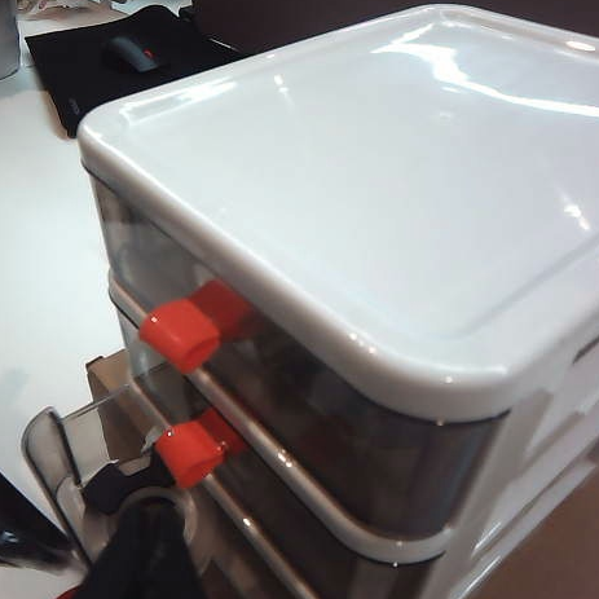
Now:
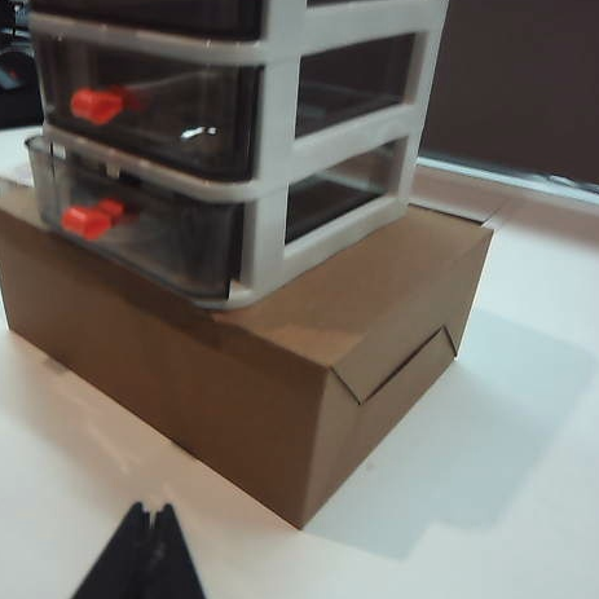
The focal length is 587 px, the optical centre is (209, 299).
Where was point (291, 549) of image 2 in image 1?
out of view
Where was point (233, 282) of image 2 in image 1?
out of view
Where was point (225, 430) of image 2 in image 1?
out of view
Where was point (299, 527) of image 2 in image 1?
out of view
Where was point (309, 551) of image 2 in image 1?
out of view
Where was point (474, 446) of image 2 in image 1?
out of view
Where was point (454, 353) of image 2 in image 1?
out of view
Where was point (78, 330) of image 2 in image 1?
hidden
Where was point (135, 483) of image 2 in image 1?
out of view
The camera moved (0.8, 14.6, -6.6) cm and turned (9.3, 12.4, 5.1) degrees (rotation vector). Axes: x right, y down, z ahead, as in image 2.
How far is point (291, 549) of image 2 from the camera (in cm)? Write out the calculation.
Match in image 1: out of view, so can't triangulate
Depth by eye ≈ 25.3 cm
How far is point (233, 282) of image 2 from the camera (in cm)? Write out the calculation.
Match in image 1: out of view, so can't triangulate
Depth by eye ≈ 24.6 cm
